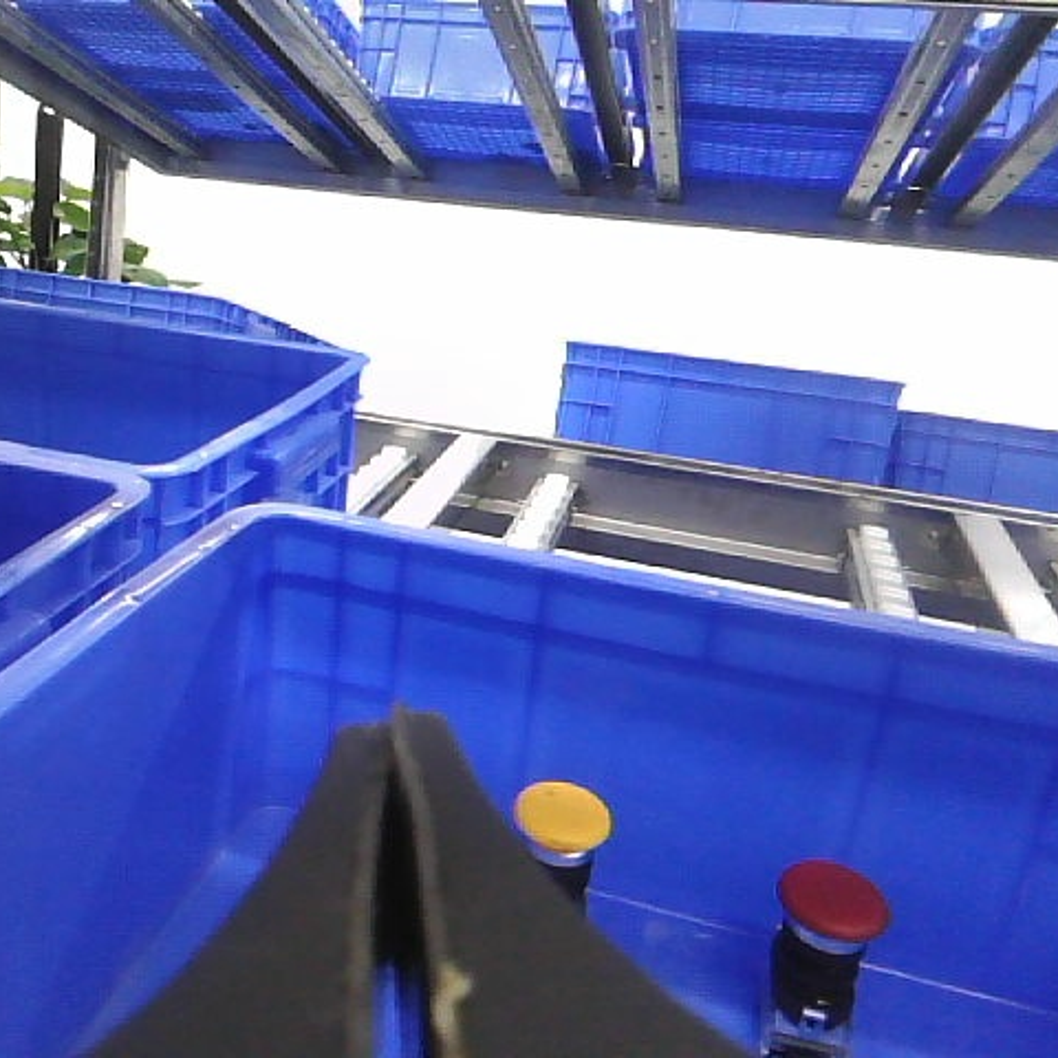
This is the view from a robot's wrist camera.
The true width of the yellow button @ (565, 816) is 0.037 meters.
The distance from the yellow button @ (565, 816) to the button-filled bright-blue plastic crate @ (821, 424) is 1.104 meters.
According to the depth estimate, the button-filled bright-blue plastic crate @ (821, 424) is 1.391 meters from the camera.
